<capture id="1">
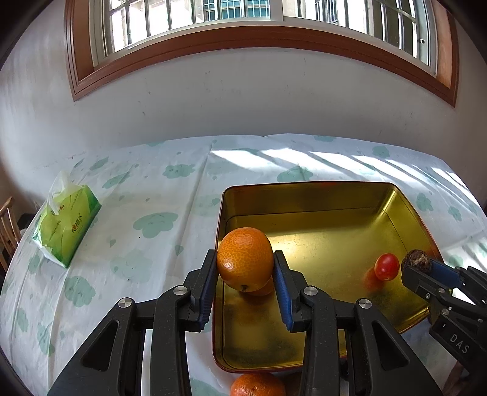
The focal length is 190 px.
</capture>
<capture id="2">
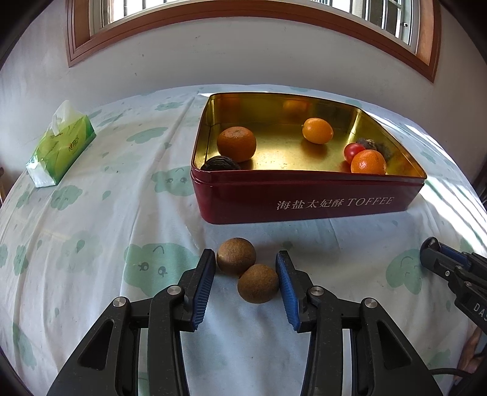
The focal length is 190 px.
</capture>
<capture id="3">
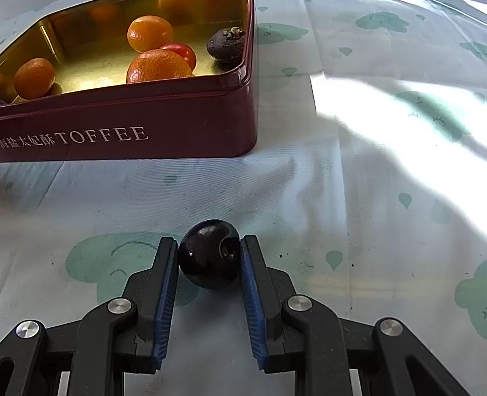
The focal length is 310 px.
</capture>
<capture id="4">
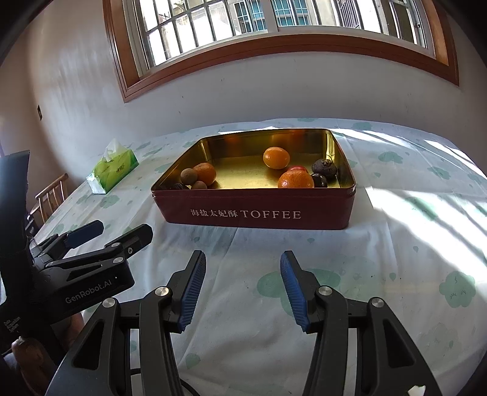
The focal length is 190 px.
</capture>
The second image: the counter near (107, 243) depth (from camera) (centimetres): 12.7
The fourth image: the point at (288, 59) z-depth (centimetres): 46.1
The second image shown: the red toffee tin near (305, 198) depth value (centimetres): 12.9
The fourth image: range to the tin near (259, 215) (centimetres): 18.8
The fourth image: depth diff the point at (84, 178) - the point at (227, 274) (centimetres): 116.9
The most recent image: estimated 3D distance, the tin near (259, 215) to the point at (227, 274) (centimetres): 6.6
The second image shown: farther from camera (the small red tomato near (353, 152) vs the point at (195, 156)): small red tomato near (353, 152)
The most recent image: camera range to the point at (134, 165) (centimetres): 44.3
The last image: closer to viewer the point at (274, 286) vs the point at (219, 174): point at (274, 286)
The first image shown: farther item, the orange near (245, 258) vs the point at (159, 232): point at (159, 232)
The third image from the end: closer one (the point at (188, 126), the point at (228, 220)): point at (228, 220)
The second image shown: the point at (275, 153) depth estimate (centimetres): 20.9
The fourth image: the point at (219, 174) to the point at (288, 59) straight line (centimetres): 49.6
